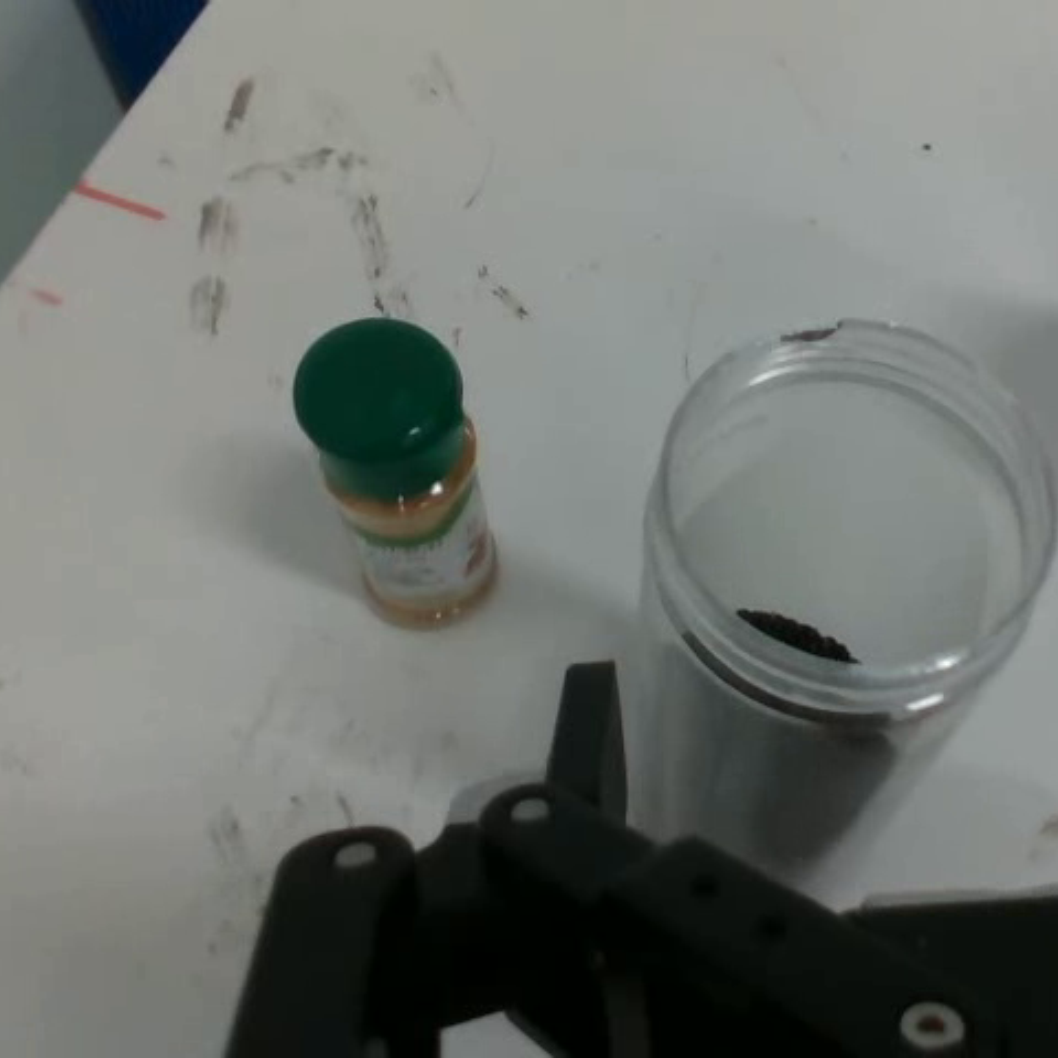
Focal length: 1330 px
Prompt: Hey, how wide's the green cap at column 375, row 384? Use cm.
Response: Around 3 centimetres across.

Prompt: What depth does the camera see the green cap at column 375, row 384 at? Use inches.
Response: 12 inches.

